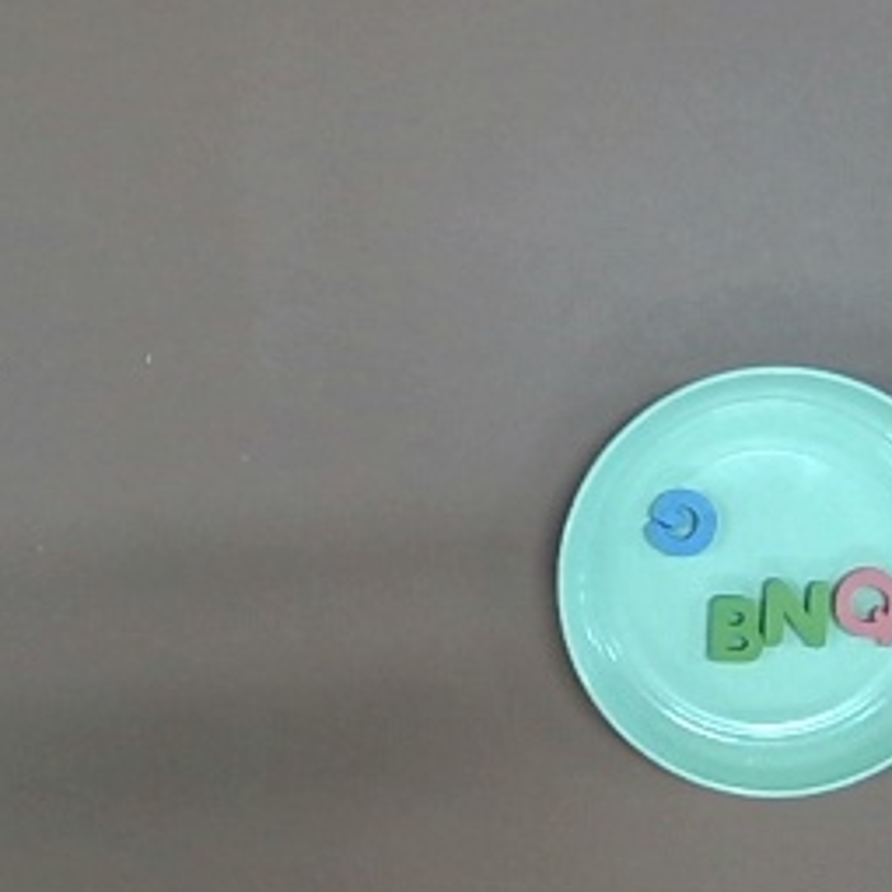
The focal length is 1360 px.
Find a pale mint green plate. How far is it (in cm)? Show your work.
Pixel: (778, 725)
Edge pixels: (776, 369), (776, 795)
Size in pixels = 795 - 369 = 426 px
Physical size ≈ 19.6 cm
Distance = focal length × physical size / size in pixels = 1360 × 19.6 / 426 = 62.6 cm
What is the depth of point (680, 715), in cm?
63.4
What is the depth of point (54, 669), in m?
0.66
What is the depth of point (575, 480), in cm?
63.9
